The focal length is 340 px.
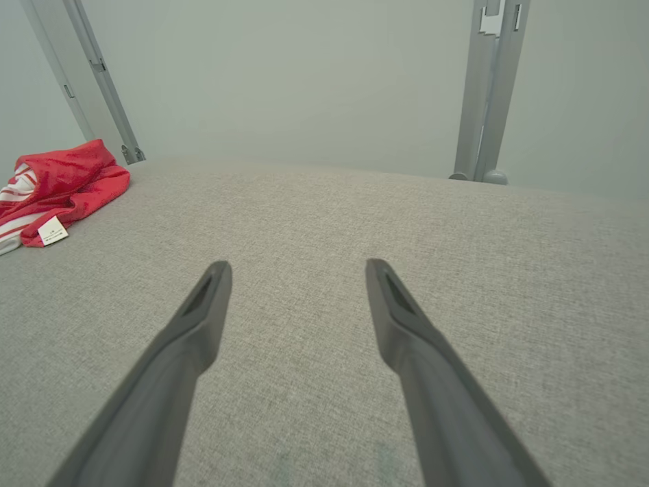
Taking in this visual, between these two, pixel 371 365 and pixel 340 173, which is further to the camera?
pixel 340 173

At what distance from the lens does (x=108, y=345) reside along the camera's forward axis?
0.218m

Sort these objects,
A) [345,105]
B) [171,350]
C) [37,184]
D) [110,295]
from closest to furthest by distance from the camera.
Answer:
1. [171,350]
2. [110,295]
3. [37,184]
4. [345,105]

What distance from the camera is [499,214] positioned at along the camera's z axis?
0.301 metres

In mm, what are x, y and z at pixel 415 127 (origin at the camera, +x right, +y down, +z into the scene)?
(161, -205, 618)

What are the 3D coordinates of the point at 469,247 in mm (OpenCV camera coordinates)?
(107, 3, 265)

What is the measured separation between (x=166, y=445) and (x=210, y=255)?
0.237 m

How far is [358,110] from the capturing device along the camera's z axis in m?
0.643

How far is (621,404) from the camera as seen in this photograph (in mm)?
167

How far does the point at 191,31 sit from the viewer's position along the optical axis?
697 millimetres

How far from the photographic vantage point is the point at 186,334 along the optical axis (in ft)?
0.256

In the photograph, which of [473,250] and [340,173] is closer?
[473,250]

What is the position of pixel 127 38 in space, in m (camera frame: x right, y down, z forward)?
(-0.493, -0.519, 0.783)

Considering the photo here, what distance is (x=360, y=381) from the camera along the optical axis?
184mm

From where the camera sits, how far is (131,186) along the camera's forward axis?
0.442m

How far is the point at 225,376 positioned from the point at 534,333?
7.01 inches

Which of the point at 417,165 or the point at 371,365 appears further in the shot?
the point at 417,165

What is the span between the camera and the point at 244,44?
2.178 ft

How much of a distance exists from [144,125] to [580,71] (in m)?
0.993

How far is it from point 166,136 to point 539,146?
0.881 meters

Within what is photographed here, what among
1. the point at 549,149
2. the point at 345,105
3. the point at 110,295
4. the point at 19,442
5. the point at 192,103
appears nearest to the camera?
the point at 19,442

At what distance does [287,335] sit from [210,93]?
2.414 ft

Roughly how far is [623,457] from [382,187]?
0.274 m
